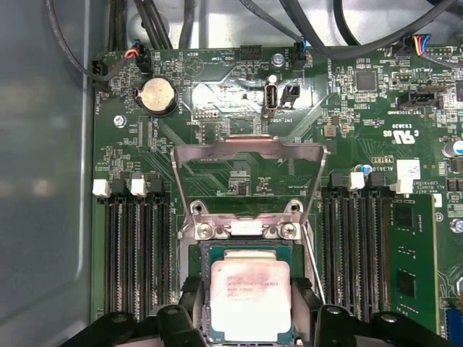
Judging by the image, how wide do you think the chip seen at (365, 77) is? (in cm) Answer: 1.2 centimetres
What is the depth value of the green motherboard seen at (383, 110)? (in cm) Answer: 16.7 centimetres
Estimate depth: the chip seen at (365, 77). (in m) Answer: 0.169 metres
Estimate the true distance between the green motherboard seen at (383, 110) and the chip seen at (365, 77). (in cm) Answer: 2.2 centimetres
